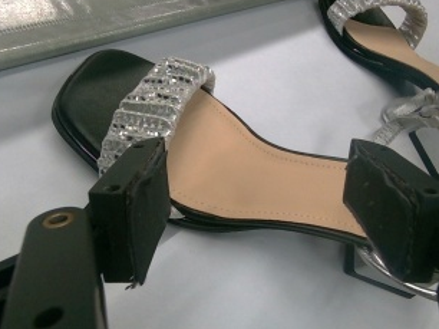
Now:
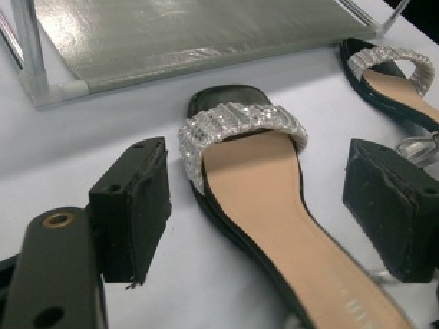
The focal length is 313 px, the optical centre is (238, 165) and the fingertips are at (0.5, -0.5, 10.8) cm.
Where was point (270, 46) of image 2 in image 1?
out of view
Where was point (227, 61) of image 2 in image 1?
[180, 19]
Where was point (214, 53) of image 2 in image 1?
[165, 11]
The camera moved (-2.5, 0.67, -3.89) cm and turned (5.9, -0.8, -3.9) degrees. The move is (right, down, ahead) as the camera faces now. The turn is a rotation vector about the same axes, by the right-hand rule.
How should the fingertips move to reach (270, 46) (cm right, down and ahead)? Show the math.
Same point in image 1: out of view, so can't triangulate
Depth ≈ 33.1 cm
Right of the camera = (x − centre x) × depth / focal length = (270 − 238) × 33.1 / 313 = 3.4 cm
Down from the camera = (y − centre y) × depth / focal length = (46 − 165) × 33.1 / 313 = -12.6 cm
Offset = (right, down, depth) − fingertips = (3.4, -12.6, 33.1) − (0.5, -0.5, 10.8) = (2.9, -12.1, 22.3) cm
Would the fingertips close on that exact spot? no
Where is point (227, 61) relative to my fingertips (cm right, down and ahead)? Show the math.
Same point in image 1: (180, 19)
Lens distortion: small
Corrected for the turn = (180, 19) rotated by (-5.9, 0.8, 3.9) degrees = (195, 54)
Disparity in x = 195 − 227 = -32 px
Pixels from centre = 195 − 238 = -43 px
Depth = (focal length × move right − pixels from centre × move ahead) / disparity = (313 × (-2.5) − (-43) × (-3.89)) / (-32) = (-782.5 − 167.27) / (-32) = -949.77 / (-32) = 29.7 cm
Right of the camera = (x − centre x) × depth / focal length = (227 − 238) × 29.7 / 313 = -1.0 cm
Down from the camera = (y − centre y) × depth / focal length = (61 − 165) × 29.7 / 313 = -9.9 cm
Offset = (right, down, depth) − fingertips = (-1.0, -9.9, 29.7) − (0.5, -0.5, 10.8) = (-1.5, -9.4, 18.9) cm
Would the fingertips close on that exact spot? no
